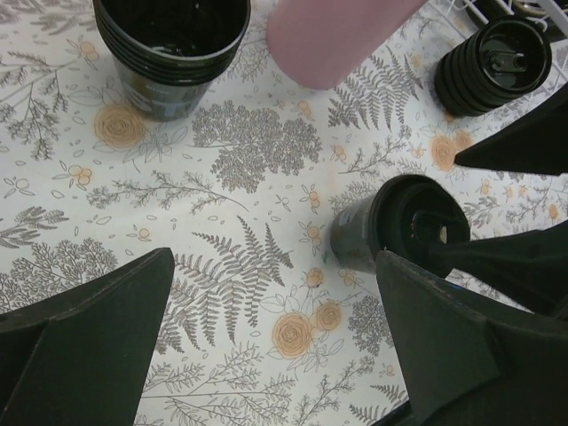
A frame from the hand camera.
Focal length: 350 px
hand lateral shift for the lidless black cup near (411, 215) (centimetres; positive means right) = 10
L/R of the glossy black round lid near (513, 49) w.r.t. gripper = right
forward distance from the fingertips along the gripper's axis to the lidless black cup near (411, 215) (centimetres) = 8
